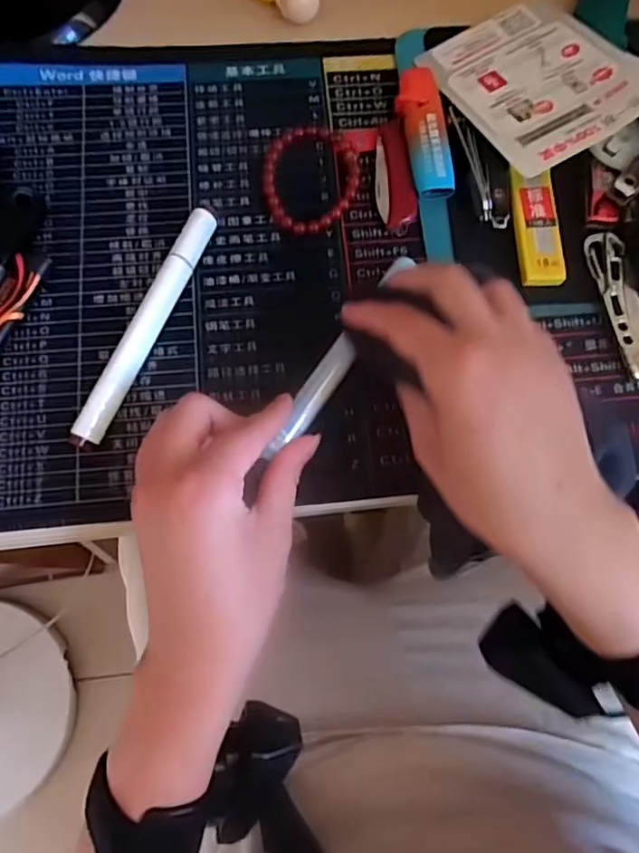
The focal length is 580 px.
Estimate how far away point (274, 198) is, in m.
0.340
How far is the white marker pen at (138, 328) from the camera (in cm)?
31.3
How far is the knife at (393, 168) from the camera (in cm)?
34.7
